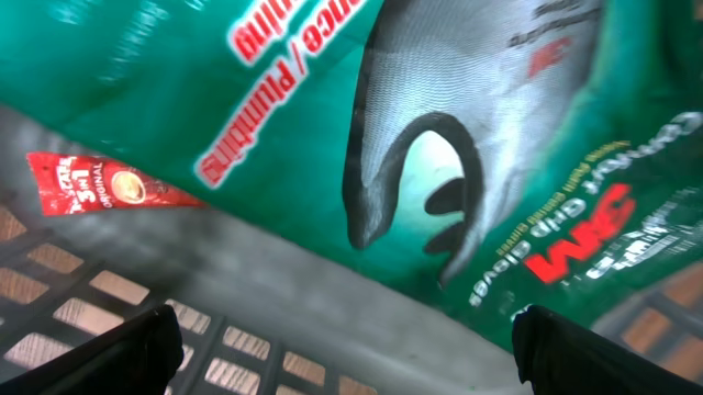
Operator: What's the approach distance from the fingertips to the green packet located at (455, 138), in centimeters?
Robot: Still 2.9 cm.
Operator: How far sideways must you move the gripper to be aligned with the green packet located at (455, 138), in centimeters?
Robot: Something like 3.0 cm right.
